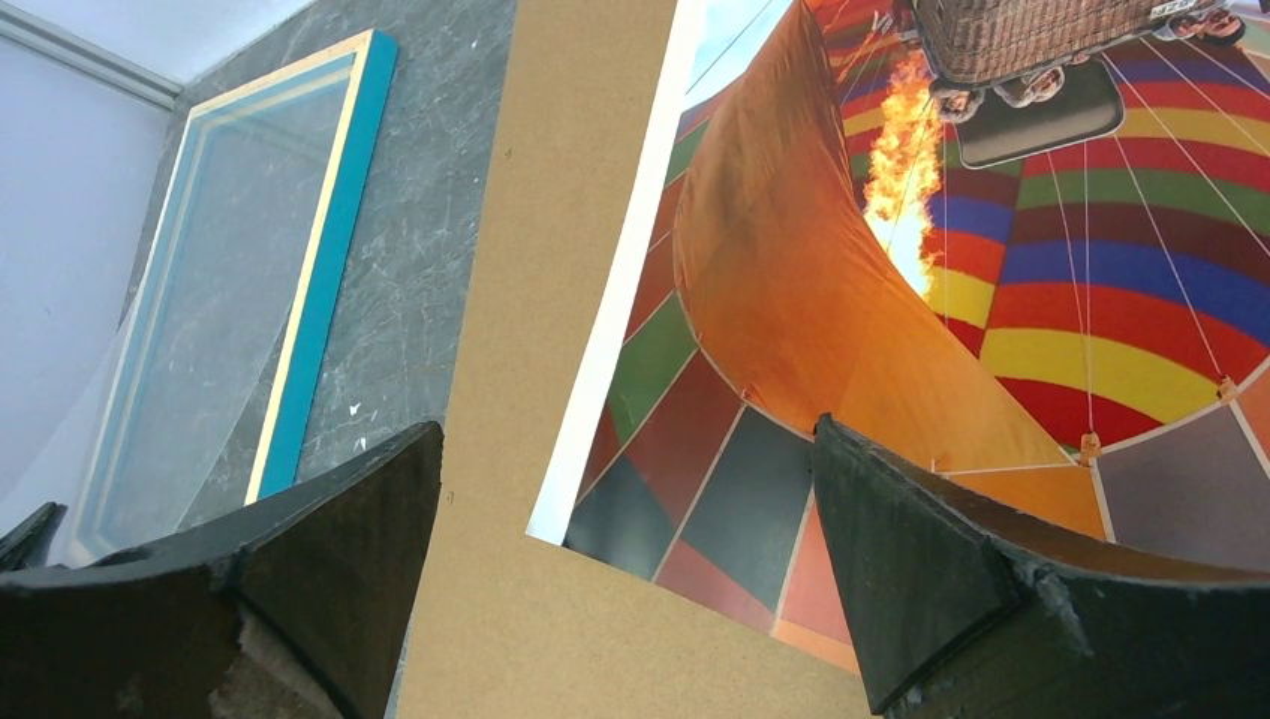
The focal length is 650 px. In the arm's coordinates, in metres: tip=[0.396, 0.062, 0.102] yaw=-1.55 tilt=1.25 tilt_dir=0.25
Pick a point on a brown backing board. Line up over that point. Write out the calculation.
Brown backing board: pixel (548, 637)
Spot straight below the gripper: (776, 472)
Offset right in the image ≈ -0.103 m
Offset up in the image ≈ -0.059 m
Image right, in the arm's axes = (cos(yaw), sin(yaw)) = (cos(-1.55), sin(-1.55)) = (0.021, -1.000)
Image up, in the arm's axes = (-sin(yaw), cos(yaw)) = (1.000, 0.021)
Move = offset right × image right + offset up × image up = -0.103 × (0.021, -1.000) + (-0.059) × (1.000, 0.021) = (-0.061, 0.102) m
Goal = tip + move = (0.396, 0.062) + (-0.061, 0.102) = (0.335, 0.164) m
Length of the move = √((-0.061)² + 0.102²) = 0.119 m
Already lined up (within 0.02 m)? 0.119 ≥ 0.02, so no
